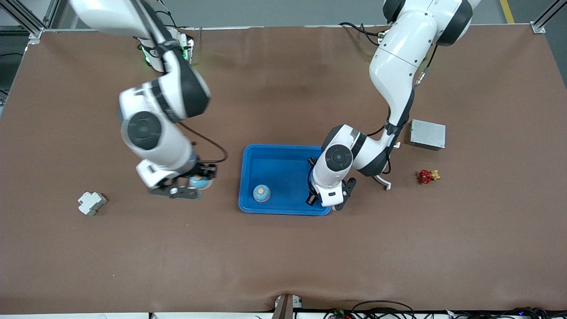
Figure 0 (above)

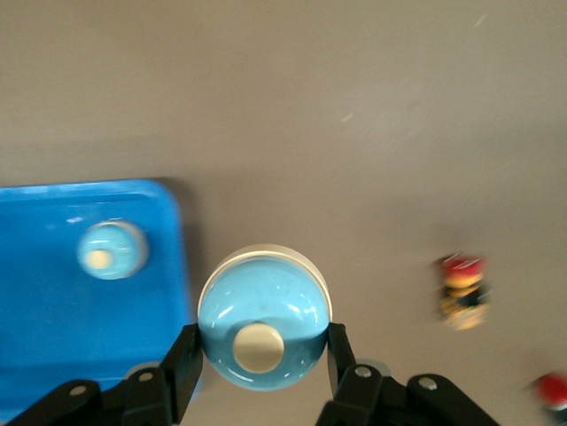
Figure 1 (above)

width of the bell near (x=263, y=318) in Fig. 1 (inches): 2.3
